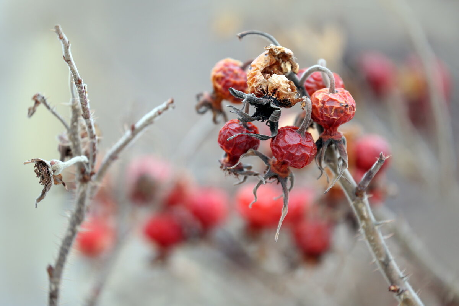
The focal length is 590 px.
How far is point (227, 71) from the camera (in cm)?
18.0
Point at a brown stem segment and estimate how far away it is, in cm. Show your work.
Pixel: (80, 95)
Edge pixels: (58, 25), (92, 170)
Apparent size = √((92 - 58)² + (170 - 25)²) = 149 px
True size ≈ 4.1 cm
Depth = focal length · true size / apparent size = 590 · 4.1 / 149 = 16.2 cm
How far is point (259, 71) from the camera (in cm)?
15.8
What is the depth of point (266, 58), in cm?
16.0
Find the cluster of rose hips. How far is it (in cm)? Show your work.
Pixel: (269, 106)
Edge pixels: (239, 34), (333, 183)
Apparent size = √((333 - 239)² + (183 - 34)²) = 176 px
True size ≈ 4.8 cm
Depth = focal length · true size / apparent size = 590 · 4.8 / 176 = 16.1 cm
